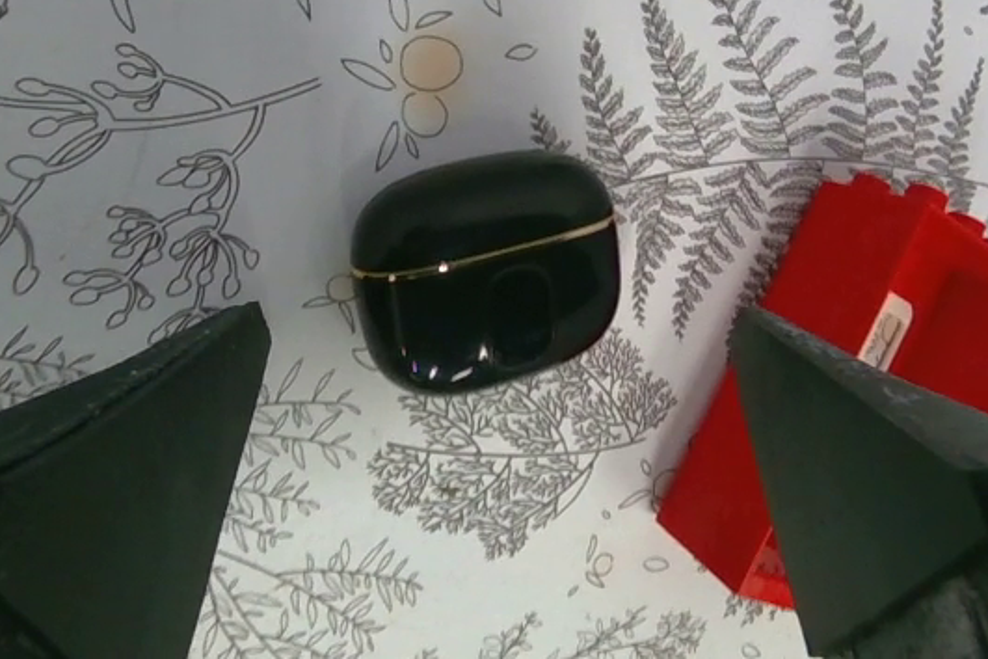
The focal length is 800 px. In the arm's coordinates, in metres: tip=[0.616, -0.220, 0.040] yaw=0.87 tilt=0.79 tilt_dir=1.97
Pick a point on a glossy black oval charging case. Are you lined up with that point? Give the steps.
Glossy black oval charging case: at (482, 250)
Going straight down, the gripper lands at: (494, 321)
Offset right in the image ≈ -0.003 m
Offset up in the image ≈ 0.014 m
Image right, in the arm's axes = (cos(yaw), sin(yaw)) = (cos(0.87), sin(0.87)) = (0.645, 0.764)
Image up, in the arm's axes = (-sin(yaw), cos(yaw)) = (-0.764, 0.645)
Move = offset right · image right + offset up · image up = -0.003 · (0.645, 0.764) + 0.014 · (-0.764, 0.645) = (-0.013, 0.007) m
New position = tip + move = (0.616, -0.220) + (-0.013, 0.007) = (0.603, -0.213) m
Distance to move = √((-0.013)² + 0.007²) = 0.015 m
Lined up (within 0.02 m)? 0.015 < 0.02, so yes
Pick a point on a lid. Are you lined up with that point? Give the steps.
Lid: at (505, 201)
Going straight down, the gripper lands at: (494, 321)
Offset right in the image ≈ 0.002 m
Offset up in the image ≈ 0.023 m
Image right, in the arm's axes = (cos(yaw), sin(yaw)) = (cos(0.87), sin(0.87)) = (0.645, 0.764)
Image up, in the arm's axes = (-sin(yaw), cos(yaw)) = (-0.764, 0.645)
Move = offset right · image right + offset up · image up = 0.002 · (0.645, 0.764) + 0.023 · (-0.764, 0.645) = (-0.016, 0.016) m
New position = tip + move = (0.616, -0.220) + (-0.016, 0.016) = (0.600, -0.204) m
Distance to move = √((-0.016)² + 0.016²) = 0.023 m
Lined up (within 0.02 m)? 0.023 ≥ 0.02, so no
